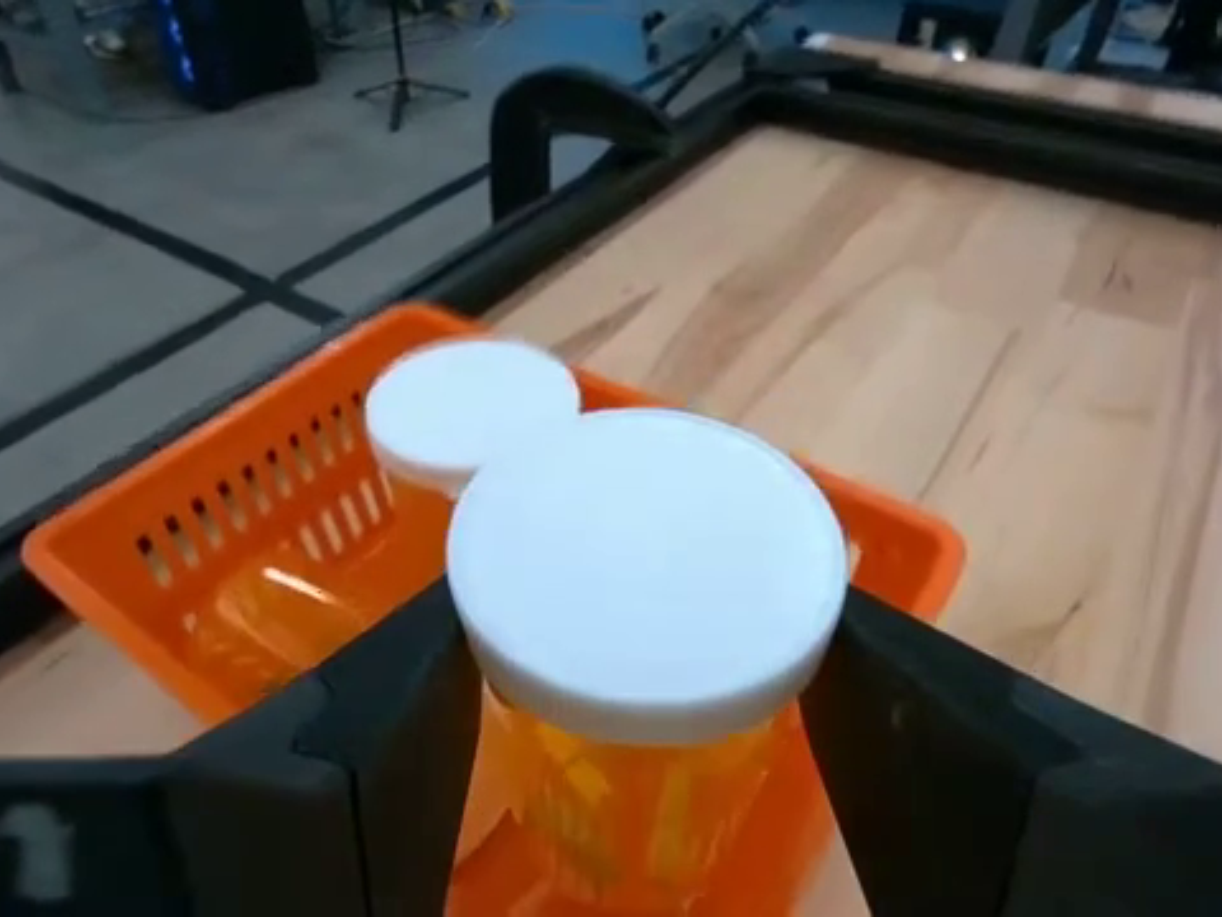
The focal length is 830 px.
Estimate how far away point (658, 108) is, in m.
0.392
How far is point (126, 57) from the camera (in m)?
3.040
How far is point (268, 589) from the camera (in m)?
0.183
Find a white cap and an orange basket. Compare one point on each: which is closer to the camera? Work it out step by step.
White cap: at (647, 548), depth: about 9.1 cm
Orange basket: at (268, 480), depth: about 19.4 cm
Depths: 9.1 < 19.4
Closer to the camera: white cap
